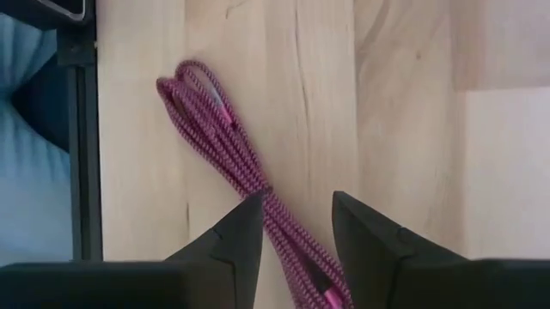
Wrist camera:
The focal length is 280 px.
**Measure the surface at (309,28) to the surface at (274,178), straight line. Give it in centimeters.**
About 8.2 cm.

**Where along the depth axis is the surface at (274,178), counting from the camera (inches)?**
6.0 in or so.

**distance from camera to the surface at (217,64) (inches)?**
Roughly 6.1 in from the viewpoint.

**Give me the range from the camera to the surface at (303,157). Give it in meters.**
The camera is 0.149 m from the surface at (303,157).

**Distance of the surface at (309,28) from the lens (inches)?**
5.8 in.

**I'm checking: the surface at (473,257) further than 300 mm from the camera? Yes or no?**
no

